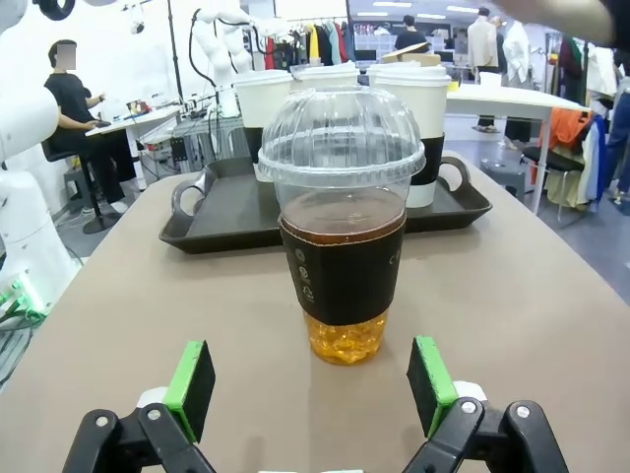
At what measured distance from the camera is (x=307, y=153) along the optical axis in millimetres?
160

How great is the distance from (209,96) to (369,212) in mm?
2408

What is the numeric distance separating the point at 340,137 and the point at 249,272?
0.226m

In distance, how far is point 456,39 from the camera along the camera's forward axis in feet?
15.155

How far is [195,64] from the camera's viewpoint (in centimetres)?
205.7

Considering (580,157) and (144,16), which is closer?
(144,16)

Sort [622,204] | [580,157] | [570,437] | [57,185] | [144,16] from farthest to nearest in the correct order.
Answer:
[57,185]
[622,204]
[580,157]
[144,16]
[570,437]

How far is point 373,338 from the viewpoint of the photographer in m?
0.235

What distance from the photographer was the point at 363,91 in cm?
16.7

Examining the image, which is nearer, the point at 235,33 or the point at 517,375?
the point at 517,375

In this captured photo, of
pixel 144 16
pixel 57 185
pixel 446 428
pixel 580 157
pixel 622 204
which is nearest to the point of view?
pixel 446 428

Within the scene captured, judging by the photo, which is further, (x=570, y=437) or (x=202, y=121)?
(x=202, y=121)

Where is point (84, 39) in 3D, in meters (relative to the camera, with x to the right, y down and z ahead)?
(-1.860, -1.650, 2.077)

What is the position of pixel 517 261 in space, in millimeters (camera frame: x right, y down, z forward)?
(208, 16, 329)

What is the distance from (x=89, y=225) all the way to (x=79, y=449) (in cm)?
323.9

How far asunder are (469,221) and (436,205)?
6.6 centimetres

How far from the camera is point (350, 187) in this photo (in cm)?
15.8

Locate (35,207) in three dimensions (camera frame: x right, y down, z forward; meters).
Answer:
(-0.488, -0.067, 0.483)

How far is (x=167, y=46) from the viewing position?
78.60 inches

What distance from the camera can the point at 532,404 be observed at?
84 millimetres

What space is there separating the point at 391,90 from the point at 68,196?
3.683m

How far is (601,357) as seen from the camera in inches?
8.18

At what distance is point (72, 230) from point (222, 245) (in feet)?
9.943
